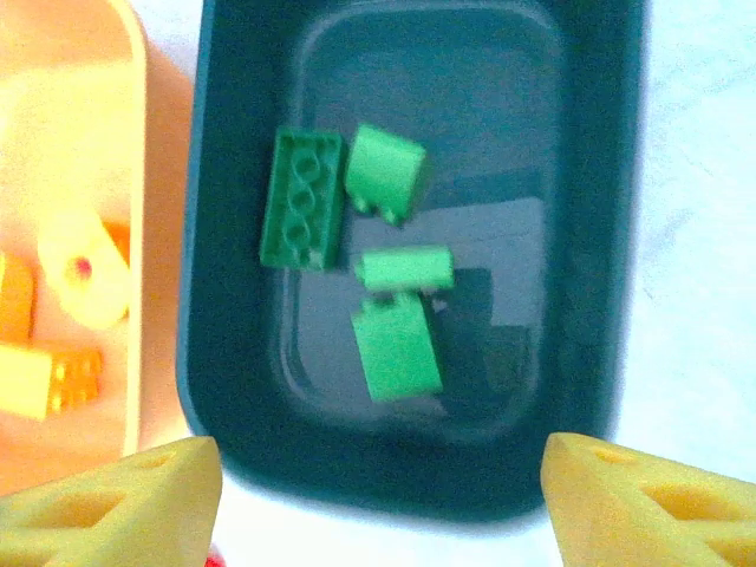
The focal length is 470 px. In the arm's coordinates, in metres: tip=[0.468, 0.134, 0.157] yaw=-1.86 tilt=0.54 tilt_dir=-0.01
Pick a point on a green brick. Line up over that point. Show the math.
Green brick: pixel (392, 331)
Spot straight below the gripper: (419, 382)
Offset right in the image ≈ -0.012 m
Offset up in the image ≈ 0.022 m
Image right, in the arm's axes = (cos(yaw), sin(yaw)) = (cos(-1.86), sin(-1.86)) = (-0.285, -0.958)
Image up, in the arm's axes = (-sin(yaw), cos(yaw)) = (0.958, -0.285)
Move = offset right · image right + offset up · image up = -0.012 · (-0.285, -0.958) + 0.022 · (0.958, -0.285) = (0.024, 0.005) m
New position = tip + move = (0.468, 0.134) + (0.024, 0.005) = (0.492, 0.139) m
Distance to move = √(0.024² + 0.005²) = 0.025 m
Lined up before the move (within 0.02 m)? 0.025 ≥ 0.02, so no
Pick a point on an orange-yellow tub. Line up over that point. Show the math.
Orange-yellow tub: pixel (96, 105)
Spot straight below the gripper: (419, 382)
Offset right in the image ≈ -0.185 m
Offset up in the image ≈ 0.151 m
Image right, in the arm's axes = (cos(yaw), sin(yaw)) = (cos(-1.86), sin(-1.86)) = (-0.285, -0.958)
Image up, in the arm's axes = (-sin(yaw), cos(yaw)) = (0.958, -0.285)
Move = offset right · image right + offset up · image up = -0.185 · (-0.285, -0.958) + 0.151 · (0.958, -0.285) = (0.197, 0.134) m
New position = tip + move = (0.468, 0.134) + (0.197, 0.134) = (0.665, 0.268) m
Distance to move = √(0.197² + 0.134²) = 0.238 m
Lined up before the move (within 0.02 m)? 0.238 ≥ 0.02, so no
